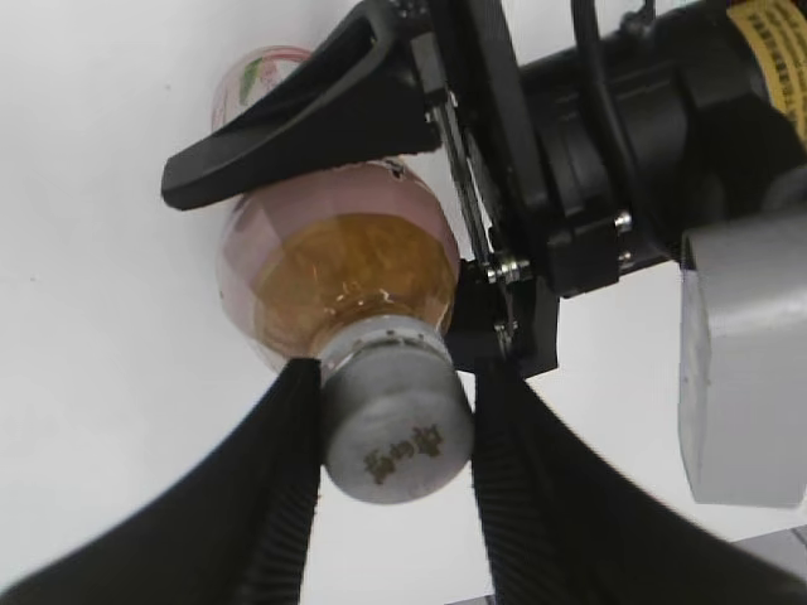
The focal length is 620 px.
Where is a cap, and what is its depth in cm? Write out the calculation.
Location: (396, 412)
Opposite edges: (396, 316), (399, 502)
Apparent size = √((399 − 396)² + (502 − 316)²) = 186 px
Real size ≈ 3.4 cm
Distance from the camera = focal length × real size ÷ apparent size = 620 × 3.4 ÷ 186 = 11.3 cm
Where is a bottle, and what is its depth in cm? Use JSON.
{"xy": [341, 259], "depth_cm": 13.7}
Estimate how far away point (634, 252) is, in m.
0.153
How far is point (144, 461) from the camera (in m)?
0.360
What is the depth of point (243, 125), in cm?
16.1
